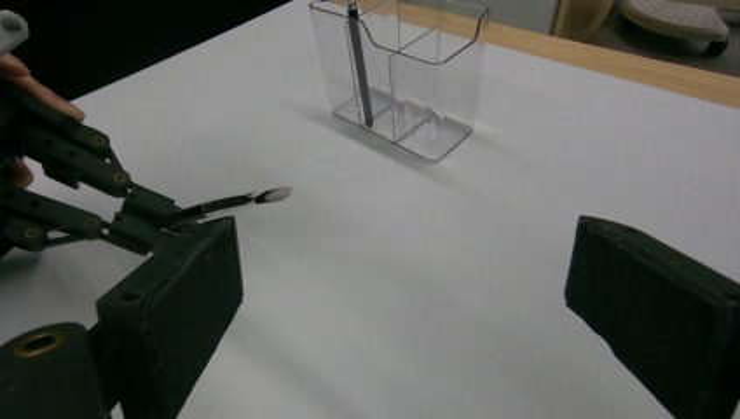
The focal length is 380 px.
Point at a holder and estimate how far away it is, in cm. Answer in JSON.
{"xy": [402, 54], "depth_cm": 25.7}
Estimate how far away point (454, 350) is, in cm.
20.6
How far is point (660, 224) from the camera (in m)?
0.247
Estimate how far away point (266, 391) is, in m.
0.201
